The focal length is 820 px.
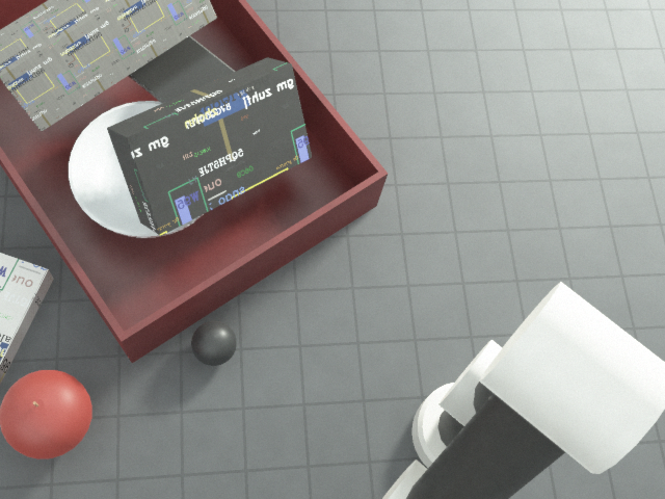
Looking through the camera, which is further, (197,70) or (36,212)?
(197,70)

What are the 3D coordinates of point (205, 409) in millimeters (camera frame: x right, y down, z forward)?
(-121, 151, 782)

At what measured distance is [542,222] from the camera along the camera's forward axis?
89.5 centimetres

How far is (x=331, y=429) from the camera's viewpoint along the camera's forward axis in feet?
2.581

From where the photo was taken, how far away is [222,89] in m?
0.758

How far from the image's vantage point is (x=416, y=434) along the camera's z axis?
30.34 inches

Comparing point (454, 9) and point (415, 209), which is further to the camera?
point (454, 9)

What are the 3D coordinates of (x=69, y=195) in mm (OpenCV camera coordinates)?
(-271, -55, 848)

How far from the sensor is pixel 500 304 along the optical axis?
33.60 inches

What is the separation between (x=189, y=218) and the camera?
768 millimetres

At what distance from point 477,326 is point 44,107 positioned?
18.73 inches

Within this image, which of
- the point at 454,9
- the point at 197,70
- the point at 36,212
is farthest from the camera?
the point at 454,9

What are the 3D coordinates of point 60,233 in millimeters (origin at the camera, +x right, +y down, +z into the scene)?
(-274, -16, 832)

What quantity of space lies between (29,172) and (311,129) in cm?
29.9

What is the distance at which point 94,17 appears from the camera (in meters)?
0.755

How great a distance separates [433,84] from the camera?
94.9cm

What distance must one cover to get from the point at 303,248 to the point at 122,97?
26.6cm

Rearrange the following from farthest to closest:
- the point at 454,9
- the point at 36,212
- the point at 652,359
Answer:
the point at 454,9 → the point at 36,212 → the point at 652,359

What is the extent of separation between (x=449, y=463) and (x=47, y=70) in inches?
19.94

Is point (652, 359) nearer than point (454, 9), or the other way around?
point (652, 359)

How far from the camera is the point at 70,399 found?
71.1 centimetres

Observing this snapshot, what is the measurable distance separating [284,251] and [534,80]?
1.253 feet

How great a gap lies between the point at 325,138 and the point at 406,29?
0.639ft
